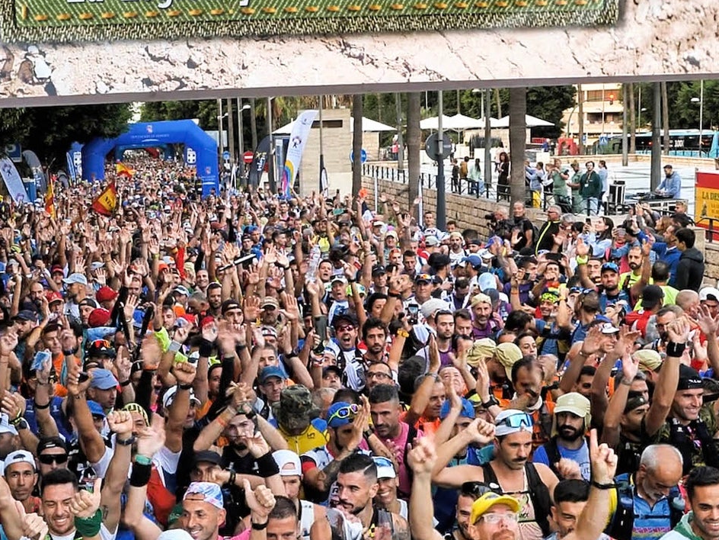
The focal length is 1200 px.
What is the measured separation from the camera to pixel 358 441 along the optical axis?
21.3ft

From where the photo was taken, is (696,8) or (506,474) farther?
(696,8)

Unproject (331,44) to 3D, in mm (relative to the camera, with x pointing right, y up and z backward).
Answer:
(-190, 1540, -8185)

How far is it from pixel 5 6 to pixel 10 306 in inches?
221

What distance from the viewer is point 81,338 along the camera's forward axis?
35.0ft

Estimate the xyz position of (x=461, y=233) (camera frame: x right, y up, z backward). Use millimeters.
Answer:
(1589, 566, -18796)

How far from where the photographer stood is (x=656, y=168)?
30.4 meters

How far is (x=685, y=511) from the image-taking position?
19.6 ft

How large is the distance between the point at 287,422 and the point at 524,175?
18.7m

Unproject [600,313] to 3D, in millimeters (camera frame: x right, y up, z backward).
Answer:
(2094, -373, -10483)

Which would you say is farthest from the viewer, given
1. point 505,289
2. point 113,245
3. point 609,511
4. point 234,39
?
point 113,245

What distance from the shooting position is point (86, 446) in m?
6.98

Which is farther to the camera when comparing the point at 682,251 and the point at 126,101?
the point at 682,251

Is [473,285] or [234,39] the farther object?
[473,285]

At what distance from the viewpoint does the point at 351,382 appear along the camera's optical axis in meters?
8.94

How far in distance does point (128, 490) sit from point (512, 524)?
2002mm

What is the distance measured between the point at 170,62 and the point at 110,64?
0.40 meters

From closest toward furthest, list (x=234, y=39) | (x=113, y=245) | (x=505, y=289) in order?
(x=234, y=39), (x=505, y=289), (x=113, y=245)

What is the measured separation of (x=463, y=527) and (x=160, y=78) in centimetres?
393

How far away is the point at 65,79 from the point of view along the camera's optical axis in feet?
26.3

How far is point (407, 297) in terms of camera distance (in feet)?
38.9

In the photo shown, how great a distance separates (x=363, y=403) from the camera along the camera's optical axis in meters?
6.76

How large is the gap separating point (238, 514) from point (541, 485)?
157 cm
